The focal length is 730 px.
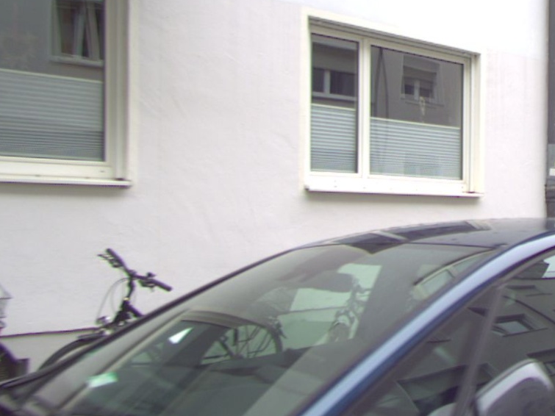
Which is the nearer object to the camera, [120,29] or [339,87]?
[120,29]

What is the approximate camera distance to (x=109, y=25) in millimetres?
5300

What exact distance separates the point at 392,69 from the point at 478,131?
2.53 m

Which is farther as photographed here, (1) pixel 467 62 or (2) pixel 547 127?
(2) pixel 547 127

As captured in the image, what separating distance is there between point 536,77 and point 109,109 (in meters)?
4.32

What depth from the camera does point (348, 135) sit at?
6299 millimetres

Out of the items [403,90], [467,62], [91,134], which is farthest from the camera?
[403,90]

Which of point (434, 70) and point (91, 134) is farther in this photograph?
point (434, 70)

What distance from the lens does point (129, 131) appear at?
17.3 feet

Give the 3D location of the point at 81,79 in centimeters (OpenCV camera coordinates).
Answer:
(-126, -82, 524)

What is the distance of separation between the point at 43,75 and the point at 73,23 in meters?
0.94

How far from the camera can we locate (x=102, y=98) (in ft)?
17.5

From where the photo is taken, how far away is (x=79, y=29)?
594 centimetres

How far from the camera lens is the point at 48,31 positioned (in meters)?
6.21

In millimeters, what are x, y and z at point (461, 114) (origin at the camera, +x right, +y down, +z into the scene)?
(1822, -903, 7081)

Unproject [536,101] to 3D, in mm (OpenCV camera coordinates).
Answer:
(2685, -1077, 7272)

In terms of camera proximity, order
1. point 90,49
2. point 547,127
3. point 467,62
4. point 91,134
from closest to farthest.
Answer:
point 91,134 < point 90,49 < point 467,62 < point 547,127

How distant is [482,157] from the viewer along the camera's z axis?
22.8ft

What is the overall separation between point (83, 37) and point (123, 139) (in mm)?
1127

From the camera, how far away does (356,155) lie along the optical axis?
633 centimetres

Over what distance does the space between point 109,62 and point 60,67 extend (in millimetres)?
842

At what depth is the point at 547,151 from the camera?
7.36m

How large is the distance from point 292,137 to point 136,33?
4.46 ft
